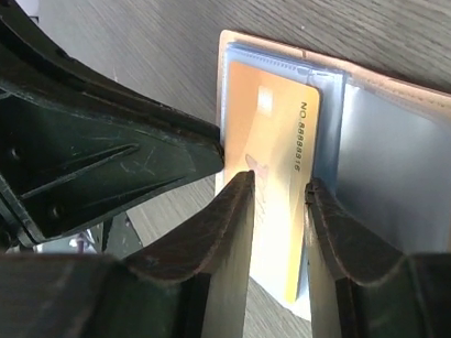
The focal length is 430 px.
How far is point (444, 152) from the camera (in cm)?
11.5
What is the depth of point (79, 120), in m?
0.167
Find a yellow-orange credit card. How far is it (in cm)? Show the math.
Position in the image: (270, 109)
Edge pixels: (252, 276), (275, 75)
Size in the image = sqrt((275 - 252)^2 + (276 - 75)^2) = 202 px
Physical size: about 8.3 cm
Depth = focal length * physical size / size in the image = 430 * 8.3 / 202 = 17.7 cm
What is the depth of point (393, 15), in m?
0.126
